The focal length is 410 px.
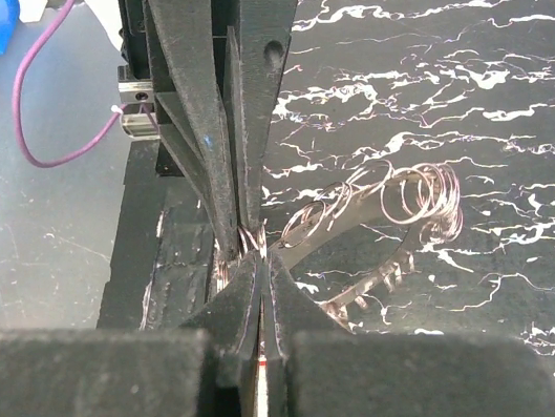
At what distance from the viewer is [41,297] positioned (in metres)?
0.467

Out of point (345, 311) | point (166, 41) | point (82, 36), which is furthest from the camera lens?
point (82, 36)

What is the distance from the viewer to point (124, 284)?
0.457m

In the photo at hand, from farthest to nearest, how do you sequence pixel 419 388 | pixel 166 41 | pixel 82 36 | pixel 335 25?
pixel 82 36 > pixel 335 25 > pixel 166 41 > pixel 419 388

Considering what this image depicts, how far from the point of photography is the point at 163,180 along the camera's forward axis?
1.659 feet

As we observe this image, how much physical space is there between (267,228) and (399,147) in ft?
0.578

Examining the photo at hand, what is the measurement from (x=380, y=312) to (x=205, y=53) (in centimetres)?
32.6

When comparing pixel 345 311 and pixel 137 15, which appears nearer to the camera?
pixel 137 15

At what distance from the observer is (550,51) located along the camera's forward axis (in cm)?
48.9

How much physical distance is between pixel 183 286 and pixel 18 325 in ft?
0.649

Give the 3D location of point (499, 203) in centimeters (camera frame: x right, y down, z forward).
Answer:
(22.8, -0.5, 42.5)

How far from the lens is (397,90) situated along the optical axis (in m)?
0.502

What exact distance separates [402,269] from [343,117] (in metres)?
0.196

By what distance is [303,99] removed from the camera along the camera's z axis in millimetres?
520

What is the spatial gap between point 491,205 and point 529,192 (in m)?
0.040

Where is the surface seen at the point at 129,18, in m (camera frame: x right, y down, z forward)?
(-0.058, -0.074, 0.158)

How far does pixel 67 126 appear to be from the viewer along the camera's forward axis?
0.571 meters

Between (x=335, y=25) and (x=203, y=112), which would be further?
(x=335, y=25)

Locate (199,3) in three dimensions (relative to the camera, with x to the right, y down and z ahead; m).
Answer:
(-0.025, -0.067, 0.133)

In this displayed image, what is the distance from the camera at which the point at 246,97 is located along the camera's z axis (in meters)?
0.150

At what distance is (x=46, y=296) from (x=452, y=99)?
526mm

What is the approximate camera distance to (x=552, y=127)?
450mm

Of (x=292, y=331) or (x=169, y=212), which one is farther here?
(x=169, y=212)
